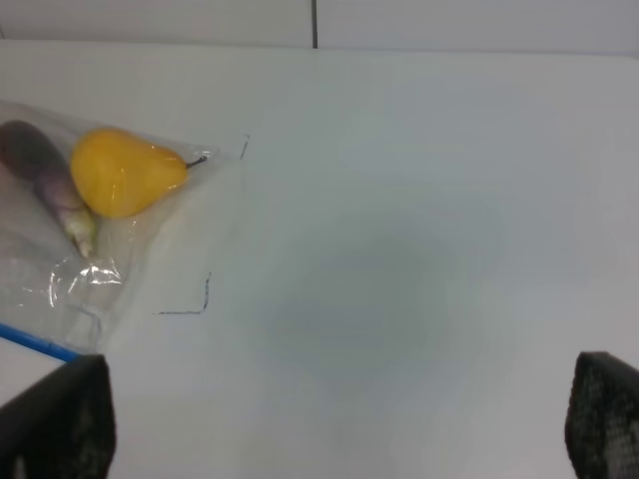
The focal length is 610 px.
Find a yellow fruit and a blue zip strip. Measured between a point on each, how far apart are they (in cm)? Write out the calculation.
Yellow fruit: pixel (121, 172), depth ≈ 50.9 cm
Blue zip strip: pixel (10, 333), depth ≈ 45.3 cm
Difference in the image plane ≈ 14.1 cm
Depth difference = 50.9 - 45.3 = 5.6 cm
Total distance = sqrt(difference in the image plane^2 + depth difference^2) = sqrt(14.1^2 + 5.6^2) = 15.2 cm
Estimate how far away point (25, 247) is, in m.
0.506
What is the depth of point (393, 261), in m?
0.489
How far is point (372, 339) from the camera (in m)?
0.444
